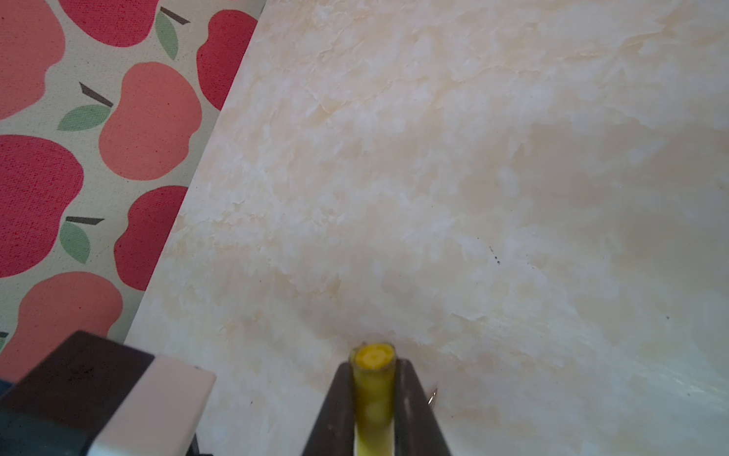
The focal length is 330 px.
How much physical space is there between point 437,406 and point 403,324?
60mm

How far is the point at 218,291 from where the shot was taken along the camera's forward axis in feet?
1.470

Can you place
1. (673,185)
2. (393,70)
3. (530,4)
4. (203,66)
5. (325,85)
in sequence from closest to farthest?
(673,185) < (530,4) < (393,70) < (325,85) < (203,66)

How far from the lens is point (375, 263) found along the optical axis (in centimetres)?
31.8

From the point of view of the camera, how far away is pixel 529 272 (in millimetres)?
240

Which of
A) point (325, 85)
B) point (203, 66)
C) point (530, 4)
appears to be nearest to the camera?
point (530, 4)

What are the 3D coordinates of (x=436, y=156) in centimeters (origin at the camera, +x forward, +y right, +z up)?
(30.3, 6.8, 6.4)

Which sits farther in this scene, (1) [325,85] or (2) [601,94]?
(1) [325,85]

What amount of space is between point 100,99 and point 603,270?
65.5cm

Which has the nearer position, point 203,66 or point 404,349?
point 404,349

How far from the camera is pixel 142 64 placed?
0.517m

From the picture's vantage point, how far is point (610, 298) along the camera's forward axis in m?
0.210

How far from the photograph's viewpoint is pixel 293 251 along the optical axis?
0.384m

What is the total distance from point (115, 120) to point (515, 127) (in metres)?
0.580

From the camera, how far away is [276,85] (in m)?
0.485

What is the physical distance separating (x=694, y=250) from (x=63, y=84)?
27.73 inches

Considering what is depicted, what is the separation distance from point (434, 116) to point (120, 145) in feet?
1.667

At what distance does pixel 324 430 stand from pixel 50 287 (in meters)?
0.642

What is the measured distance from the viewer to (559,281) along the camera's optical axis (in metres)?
0.228

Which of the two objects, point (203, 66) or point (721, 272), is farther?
point (203, 66)

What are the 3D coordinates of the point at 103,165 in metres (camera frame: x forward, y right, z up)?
(0.518, -0.408, 0.094)

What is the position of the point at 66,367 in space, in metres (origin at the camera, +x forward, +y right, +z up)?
(0.099, -0.083, -0.036)

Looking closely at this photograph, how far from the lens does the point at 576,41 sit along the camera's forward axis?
0.249m
